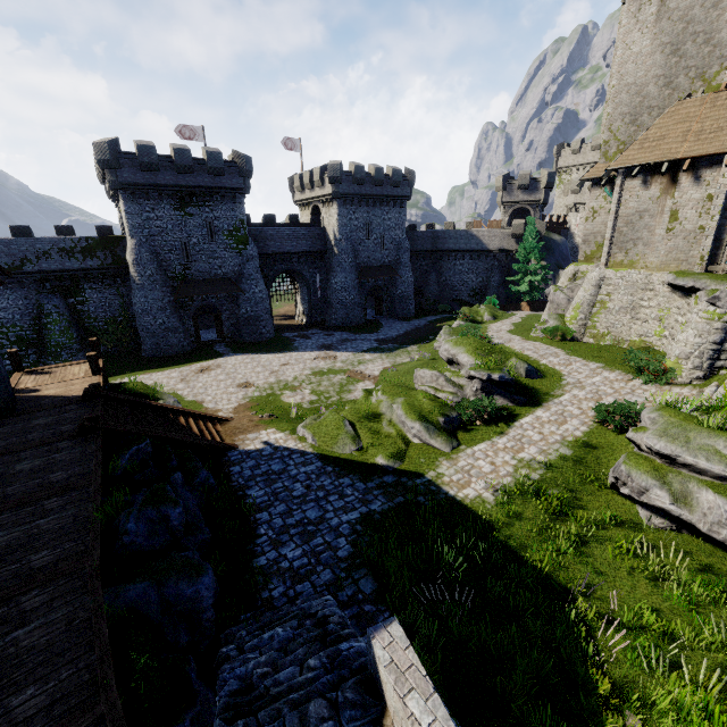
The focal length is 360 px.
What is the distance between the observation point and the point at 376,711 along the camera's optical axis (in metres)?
4.53

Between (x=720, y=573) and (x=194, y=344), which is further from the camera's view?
(x=194, y=344)

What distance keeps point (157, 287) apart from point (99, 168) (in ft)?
33.3

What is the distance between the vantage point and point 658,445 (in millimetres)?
9555

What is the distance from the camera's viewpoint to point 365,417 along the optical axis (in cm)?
1526

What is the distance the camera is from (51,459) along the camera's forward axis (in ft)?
32.1

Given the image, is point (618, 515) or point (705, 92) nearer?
point (618, 515)

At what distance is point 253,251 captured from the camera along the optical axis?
118ft

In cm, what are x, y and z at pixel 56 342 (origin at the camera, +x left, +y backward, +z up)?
(2547, -3012, 174)

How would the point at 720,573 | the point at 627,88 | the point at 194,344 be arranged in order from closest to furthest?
the point at 720,573 → the point at 627,88 → the point at 194,344

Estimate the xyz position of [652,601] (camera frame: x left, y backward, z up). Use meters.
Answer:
(-6.24, -7.84, -5.13)

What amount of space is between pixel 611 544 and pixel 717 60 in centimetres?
2634

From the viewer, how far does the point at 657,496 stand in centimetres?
912

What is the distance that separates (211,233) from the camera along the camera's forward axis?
109 feet

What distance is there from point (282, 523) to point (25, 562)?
210 inches

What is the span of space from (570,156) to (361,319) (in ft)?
150

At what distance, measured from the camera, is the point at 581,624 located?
709 cm

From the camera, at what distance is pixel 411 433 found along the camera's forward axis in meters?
13.6

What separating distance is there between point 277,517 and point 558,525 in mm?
7647

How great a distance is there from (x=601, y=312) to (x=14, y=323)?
145ft

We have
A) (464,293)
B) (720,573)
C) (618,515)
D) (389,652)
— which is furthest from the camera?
(464,293)

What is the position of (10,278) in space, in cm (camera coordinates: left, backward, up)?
(2803, -2889, 673)

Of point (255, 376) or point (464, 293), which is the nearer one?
point (255, 376)
